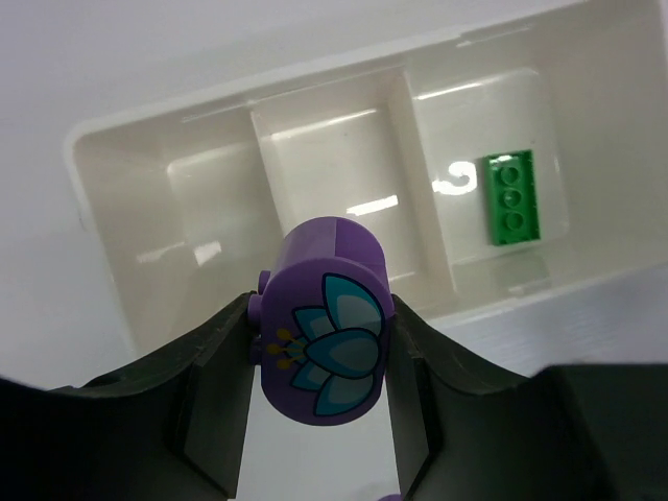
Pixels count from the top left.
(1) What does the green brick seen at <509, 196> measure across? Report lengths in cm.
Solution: 3.4 centimeters.
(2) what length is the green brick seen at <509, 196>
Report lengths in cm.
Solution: 6.5 centimeters.
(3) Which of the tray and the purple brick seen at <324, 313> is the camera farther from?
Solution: The tray.
